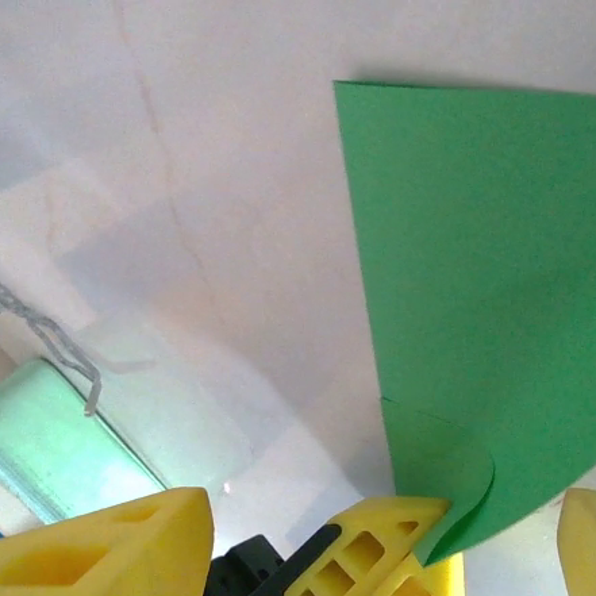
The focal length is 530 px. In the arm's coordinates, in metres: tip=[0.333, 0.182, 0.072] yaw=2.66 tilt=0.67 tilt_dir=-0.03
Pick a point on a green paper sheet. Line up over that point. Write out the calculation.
Green paper sheet: at (562, 246)
Where the gripper would land: (522, 335)
Gap right in the image ≈ 0.004 m
Gap up in the image ≈ 0.028 m
Image right, in the arm's axes = (cos(yaw), sin(yaw)) = (cos(2.66), sin(2.66)) = (-0.886, 0.463)
Image up, in the arm's axes = (-sin(yaw), cos(yaw)) = (-0.463, -0.886)
Move = gap right × image right + gap up × image up = 0.004 × (-0.886, 0.463) + 0.028 × (-0.463, -0.886) = (-0.017, -0.023) m
Goal = tip + move = (0.333, 0.182) + (-0.017, -0.023) = (0.316, 0.159) m
Distance to move = √((-0.017)² + (-0.023)²) = 0.029 m
Lined up to begin with (within 0.02 m)? 0.029 ≥ 0.02, so no
